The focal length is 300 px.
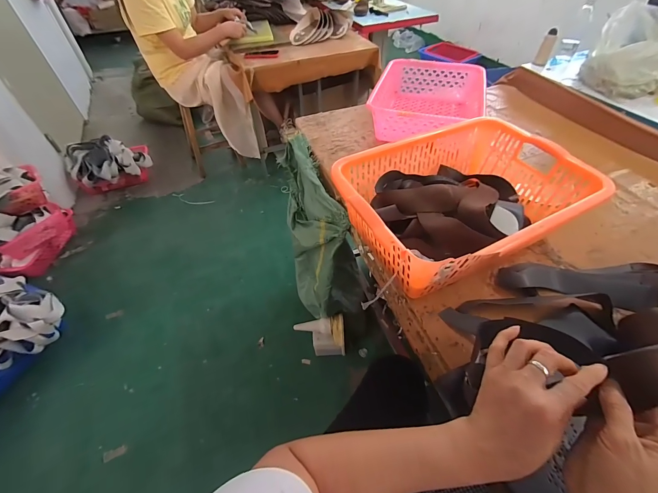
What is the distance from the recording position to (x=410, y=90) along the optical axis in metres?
1.13

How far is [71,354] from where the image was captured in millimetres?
1180

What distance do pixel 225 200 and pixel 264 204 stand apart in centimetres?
25.7

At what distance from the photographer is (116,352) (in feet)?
4.07

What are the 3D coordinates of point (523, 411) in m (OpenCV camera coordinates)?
(0.174, 0.148, 0.273)

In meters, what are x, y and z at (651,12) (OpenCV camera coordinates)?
(0.963, -0.700, 0.905)

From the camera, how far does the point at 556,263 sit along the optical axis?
625 millimetres

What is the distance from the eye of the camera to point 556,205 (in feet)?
2.18

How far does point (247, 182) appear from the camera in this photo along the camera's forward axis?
1.98 m

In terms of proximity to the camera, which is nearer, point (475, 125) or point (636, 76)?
point (475, 125)

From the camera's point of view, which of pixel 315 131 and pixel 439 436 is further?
pixel 315 131

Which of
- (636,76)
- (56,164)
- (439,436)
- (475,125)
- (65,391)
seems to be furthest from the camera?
(56,164)

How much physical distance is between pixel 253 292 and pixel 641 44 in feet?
5.18

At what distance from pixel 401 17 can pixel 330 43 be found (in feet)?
1.56

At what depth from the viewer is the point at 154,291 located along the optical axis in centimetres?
139.1

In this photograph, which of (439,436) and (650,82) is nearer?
(439,436)

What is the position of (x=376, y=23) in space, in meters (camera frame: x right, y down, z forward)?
(0.268, -1.267, 1.712)

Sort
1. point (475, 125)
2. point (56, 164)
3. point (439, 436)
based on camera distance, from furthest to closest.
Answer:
point (56, 164), point (475, 125), point (439, 436)

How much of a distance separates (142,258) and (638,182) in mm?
1905

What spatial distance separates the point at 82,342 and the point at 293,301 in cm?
85.3

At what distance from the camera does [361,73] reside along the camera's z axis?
168.2cm

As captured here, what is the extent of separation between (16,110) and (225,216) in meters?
1.20

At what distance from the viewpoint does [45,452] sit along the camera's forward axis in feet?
3.23
